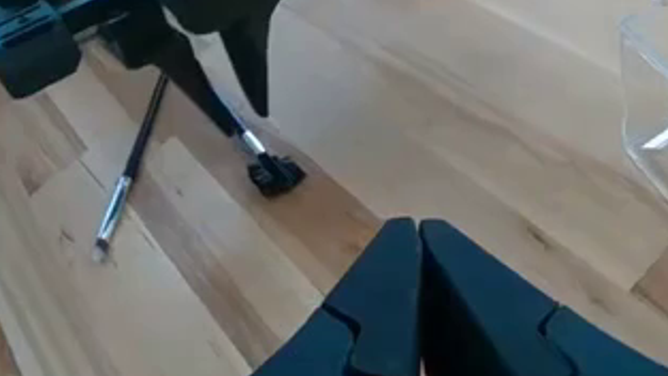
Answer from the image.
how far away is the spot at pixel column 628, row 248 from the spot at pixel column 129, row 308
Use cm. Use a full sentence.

The actual distance between the spot at pixel column 129, row 308 and the spot at pixel column 628, row 248 is close to 23.5 centimetres.

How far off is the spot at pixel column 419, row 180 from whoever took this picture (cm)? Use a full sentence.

The spot at pixel column 419, row 180 lies at roughly 33.9 centimetres from the camera.

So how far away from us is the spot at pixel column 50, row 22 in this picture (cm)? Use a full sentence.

The distance from the camera to the spot at pixel column 50, row 22 is 28.7 centimetres.

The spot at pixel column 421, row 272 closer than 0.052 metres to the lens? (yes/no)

no

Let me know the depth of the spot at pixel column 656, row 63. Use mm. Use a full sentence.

Seen from the camera, the spot at pixel column 656, row 63 lies at a depth of 324 millimetres.

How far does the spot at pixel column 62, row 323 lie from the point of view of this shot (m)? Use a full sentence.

The depth of the spot at pixel column 62, row 323 is 0.360 metres.

